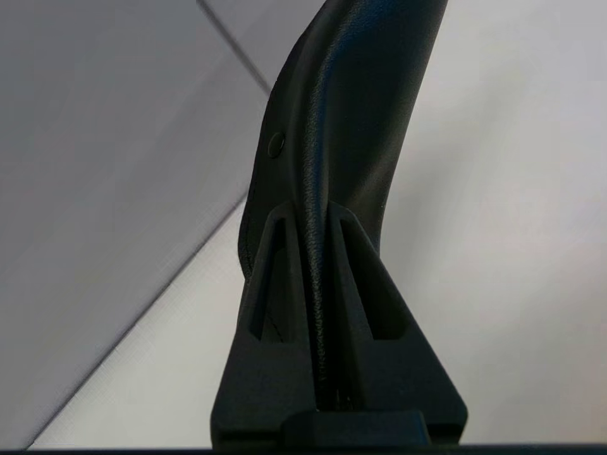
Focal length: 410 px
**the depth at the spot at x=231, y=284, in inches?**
13.2 inches

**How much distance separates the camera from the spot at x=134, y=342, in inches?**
13.8 inches

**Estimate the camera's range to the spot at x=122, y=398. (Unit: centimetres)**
34.0 centimetres

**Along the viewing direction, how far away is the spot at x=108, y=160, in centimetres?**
22.5 centimetres

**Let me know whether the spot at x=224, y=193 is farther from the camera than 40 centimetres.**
nope

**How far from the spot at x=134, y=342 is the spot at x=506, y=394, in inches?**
11.4 inches

